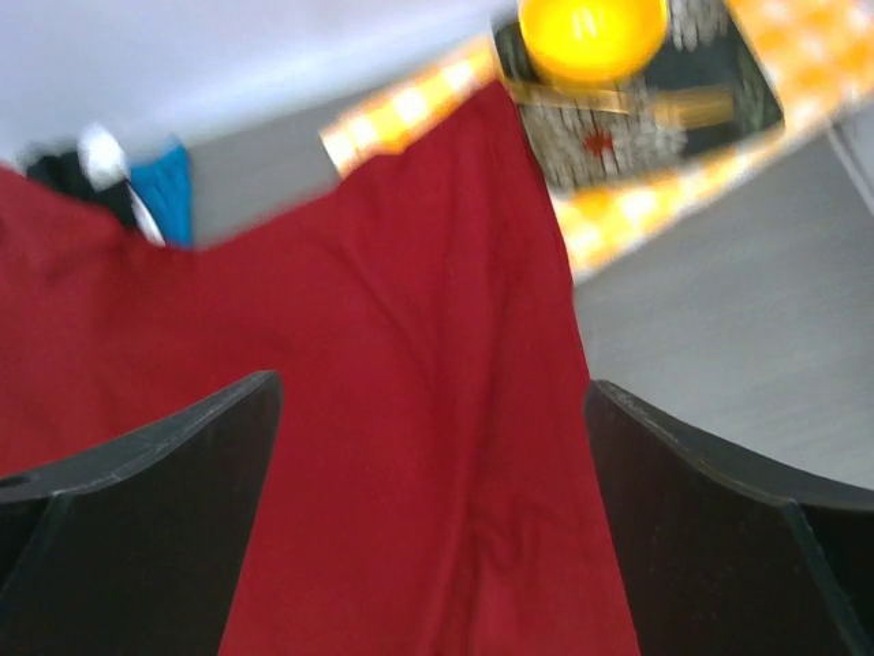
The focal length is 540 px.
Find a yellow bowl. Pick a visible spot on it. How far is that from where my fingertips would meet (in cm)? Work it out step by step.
Where the fingertips would meet: at (429, 392), depth ≈ 14.9 cm
Yellow bowl: at (591, 30), depth ≈ 42.7 cm
Forward = object depth - fingertip depth = 42.7 - 14.9 = 27.8 cm
Right of the fingertips ≈ 12.6 cm
Down from the fingertips ≈ -25.7 cm
Distance = √(forward² + right² + down²) = √(27.8² + 12.6² + (-25.7)²) = 39.9 cm
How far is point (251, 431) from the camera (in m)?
0.13
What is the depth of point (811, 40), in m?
0.44
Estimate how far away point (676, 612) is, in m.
0.09
